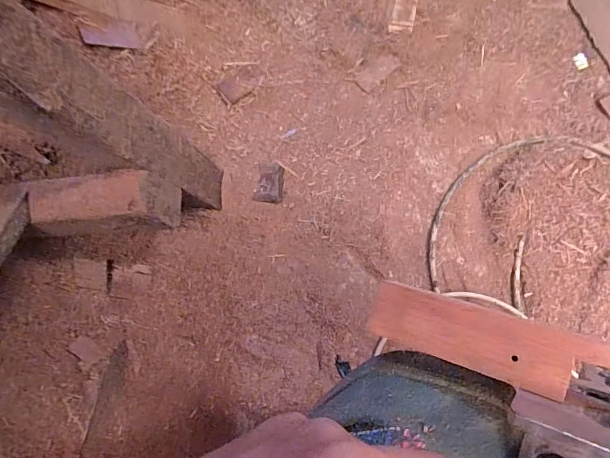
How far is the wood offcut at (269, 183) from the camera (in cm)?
60.7
